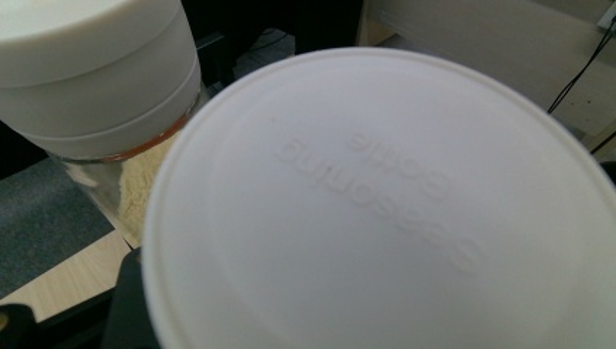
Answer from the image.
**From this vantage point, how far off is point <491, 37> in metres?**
1.37 m

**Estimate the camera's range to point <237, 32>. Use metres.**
1.64 m

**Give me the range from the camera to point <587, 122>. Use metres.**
1.45 m

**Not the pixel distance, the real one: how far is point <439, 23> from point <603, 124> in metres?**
0.87 m

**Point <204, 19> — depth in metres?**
1.43 m

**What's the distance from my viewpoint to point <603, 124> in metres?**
1.43 m

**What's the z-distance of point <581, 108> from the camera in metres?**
1.43 m

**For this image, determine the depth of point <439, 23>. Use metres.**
1.47 m

